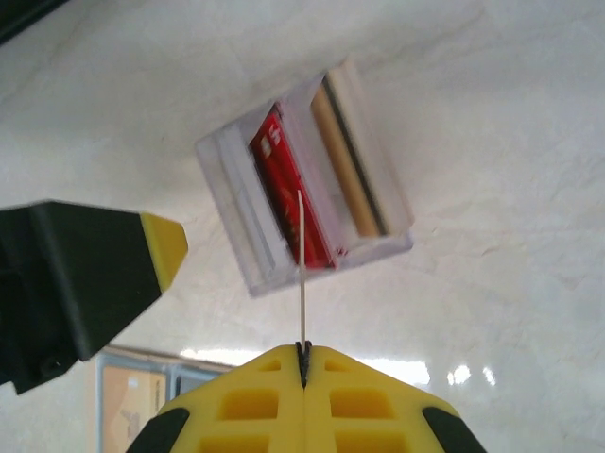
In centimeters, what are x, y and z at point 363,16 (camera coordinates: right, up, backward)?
(4.3, 14.0, -24.4)

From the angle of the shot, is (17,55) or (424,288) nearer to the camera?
(424,288)

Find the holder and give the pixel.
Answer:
(232, 203)

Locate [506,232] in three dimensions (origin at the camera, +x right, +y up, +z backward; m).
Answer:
(0.134, -0.003, -0.238)

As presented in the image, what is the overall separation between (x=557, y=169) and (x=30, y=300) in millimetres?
281

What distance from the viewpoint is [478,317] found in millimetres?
246

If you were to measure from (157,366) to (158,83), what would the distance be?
0.715 feet

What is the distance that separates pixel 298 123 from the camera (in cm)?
19.7

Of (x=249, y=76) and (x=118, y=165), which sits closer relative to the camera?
(x=249, y=76)

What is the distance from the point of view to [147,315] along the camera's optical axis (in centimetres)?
29.5

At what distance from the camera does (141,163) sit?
284mm

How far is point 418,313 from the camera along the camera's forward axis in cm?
25.3

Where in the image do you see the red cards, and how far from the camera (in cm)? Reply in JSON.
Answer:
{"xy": [284, 189], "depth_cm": 21.5}

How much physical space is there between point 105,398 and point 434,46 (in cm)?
36.0

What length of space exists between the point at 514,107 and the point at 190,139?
220mm

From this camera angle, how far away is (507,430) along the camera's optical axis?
249 millimetres

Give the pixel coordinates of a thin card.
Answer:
(302, 274)

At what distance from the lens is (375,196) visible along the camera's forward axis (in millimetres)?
183

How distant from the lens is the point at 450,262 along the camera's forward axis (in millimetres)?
246

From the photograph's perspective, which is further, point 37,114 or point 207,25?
point 37,114
